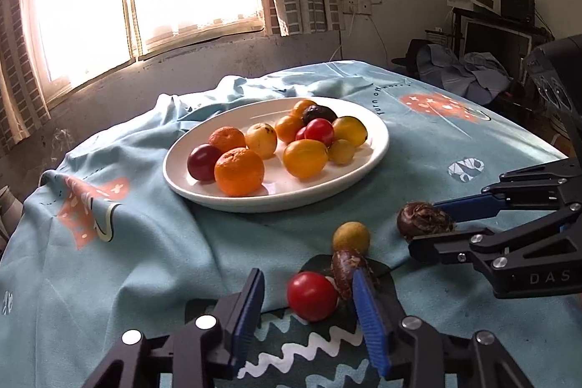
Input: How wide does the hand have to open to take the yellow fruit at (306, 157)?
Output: Somewhere near 4.1 centimetres.
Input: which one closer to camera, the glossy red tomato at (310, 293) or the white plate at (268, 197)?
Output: The glossy red tomato.
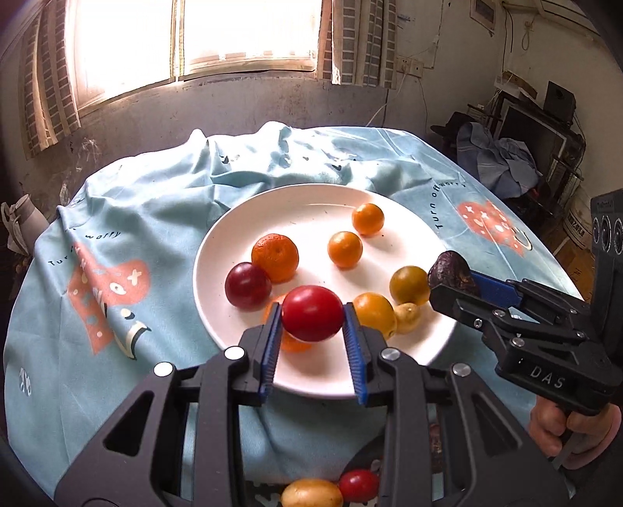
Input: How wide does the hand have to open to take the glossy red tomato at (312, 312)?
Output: Somewhere near 2.9 centimetres.
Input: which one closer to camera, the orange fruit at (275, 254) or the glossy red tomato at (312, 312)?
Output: The glossy red tomato.
